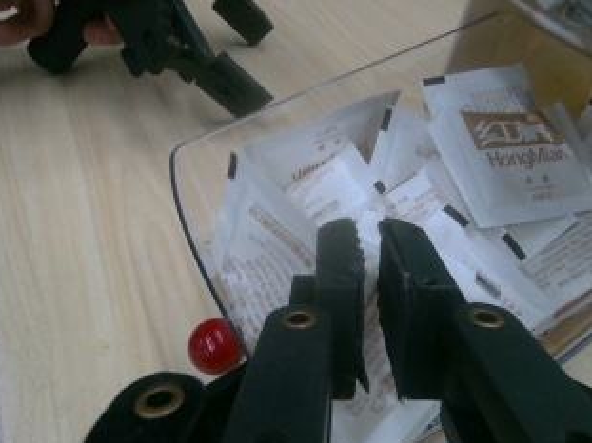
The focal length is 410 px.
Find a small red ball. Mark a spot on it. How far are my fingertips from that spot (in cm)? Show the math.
Where the fingertips would meet: pixel (361, 256), depth ≈ 11.2 cm
Small red ball: pixel (216, 345), depth ≈ 12.2 cm
Ahead = object depth − fingertip depth = 12.2 − 11.2 = 1.0 cm
Right of the fingertips ≈ -4.2 cm
Down from the fingertips ≈ 2.7 cm
Total distance = √(ahead² + right² + down²) = √(1.0² + (-4.2)² + 2.7²) = 5.1 cm
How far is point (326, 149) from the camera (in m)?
0.17
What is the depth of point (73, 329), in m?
0.16
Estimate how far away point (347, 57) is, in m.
0.31
